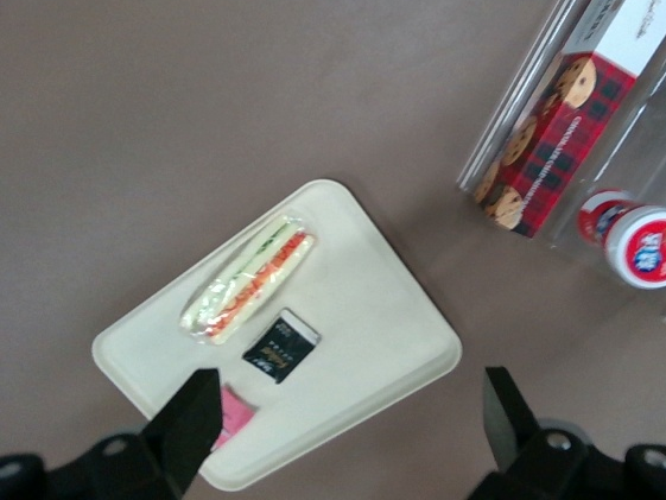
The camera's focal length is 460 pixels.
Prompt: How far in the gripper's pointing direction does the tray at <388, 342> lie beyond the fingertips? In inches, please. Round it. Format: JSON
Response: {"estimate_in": 14}

